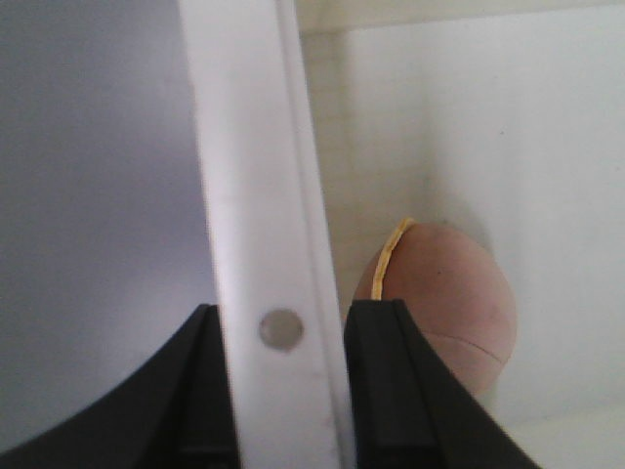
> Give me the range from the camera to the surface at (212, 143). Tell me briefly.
8 centimeters from the camera.
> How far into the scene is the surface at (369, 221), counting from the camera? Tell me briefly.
Estimated at 30 centimeters.
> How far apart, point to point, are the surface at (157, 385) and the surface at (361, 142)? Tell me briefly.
Approximately 24 centimeters.
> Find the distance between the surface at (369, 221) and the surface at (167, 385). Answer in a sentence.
My estimate is 23 centimeters.
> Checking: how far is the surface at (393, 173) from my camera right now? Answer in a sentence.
The surface at (393, 173) sits about 30 centimeters away.
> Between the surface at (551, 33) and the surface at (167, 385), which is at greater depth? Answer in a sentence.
The surface at (551, 33) is the farther one.
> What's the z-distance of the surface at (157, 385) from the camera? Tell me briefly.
8 centimeters, roughly.
